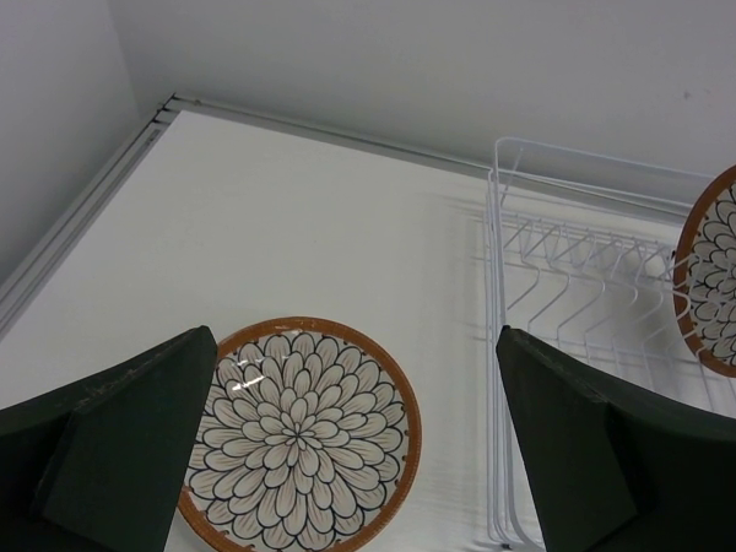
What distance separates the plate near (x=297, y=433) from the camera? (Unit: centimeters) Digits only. 41.0
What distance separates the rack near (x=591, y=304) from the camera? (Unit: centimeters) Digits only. 54.7
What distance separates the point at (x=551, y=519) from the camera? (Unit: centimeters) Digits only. 10.6
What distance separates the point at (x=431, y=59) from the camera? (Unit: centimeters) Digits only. 62.2
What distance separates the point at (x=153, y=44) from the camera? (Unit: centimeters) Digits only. 68.1
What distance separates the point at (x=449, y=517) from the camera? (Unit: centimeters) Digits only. 39.0
